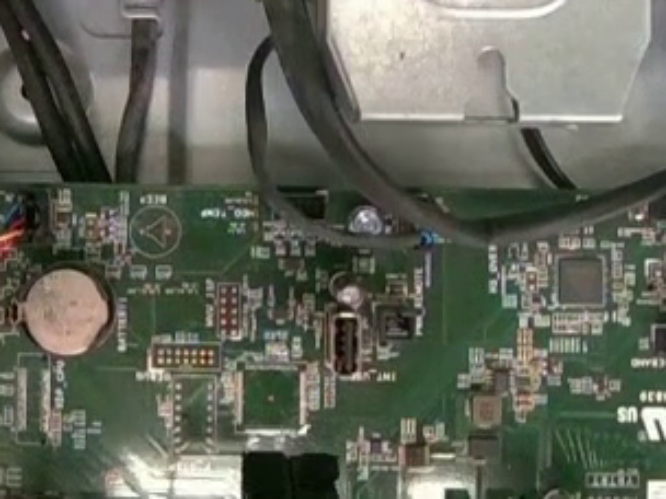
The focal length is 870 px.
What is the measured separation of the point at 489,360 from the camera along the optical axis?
0.713 ft

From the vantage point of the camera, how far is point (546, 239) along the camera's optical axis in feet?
0.712

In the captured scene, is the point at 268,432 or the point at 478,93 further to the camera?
the point at 268,432

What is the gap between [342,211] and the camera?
0.694 ft

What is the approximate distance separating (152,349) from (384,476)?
2.49 inches

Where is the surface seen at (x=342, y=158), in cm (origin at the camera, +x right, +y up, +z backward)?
(0.2, 1.6, -15.2)

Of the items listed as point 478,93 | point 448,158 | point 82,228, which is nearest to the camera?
point 478,93

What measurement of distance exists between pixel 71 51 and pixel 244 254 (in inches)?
2.82

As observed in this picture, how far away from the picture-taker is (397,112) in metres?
0.130

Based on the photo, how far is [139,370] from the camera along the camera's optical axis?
0.210 meters

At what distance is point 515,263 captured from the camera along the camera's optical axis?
0.710 ft

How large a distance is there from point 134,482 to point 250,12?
0.121 m

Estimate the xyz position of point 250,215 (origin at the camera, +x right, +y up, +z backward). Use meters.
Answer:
(-0.020, 0.008, -0.210)

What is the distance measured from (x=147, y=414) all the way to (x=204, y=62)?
8.9 centimetres

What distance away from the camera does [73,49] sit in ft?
0.721

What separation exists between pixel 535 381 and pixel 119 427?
100 millimetres

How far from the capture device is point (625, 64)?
13.2cm

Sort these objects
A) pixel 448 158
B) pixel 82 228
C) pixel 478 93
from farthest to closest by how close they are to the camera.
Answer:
pixel 448 158
pixel 82 228
pixel 478 93

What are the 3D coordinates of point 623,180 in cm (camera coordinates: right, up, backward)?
(7.4, 1.8, -23.1)

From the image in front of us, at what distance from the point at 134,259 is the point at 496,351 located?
0.294 ft

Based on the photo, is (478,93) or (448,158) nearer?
(478,93)

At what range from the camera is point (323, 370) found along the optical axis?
214 mm

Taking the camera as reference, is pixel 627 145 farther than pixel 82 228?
Yes
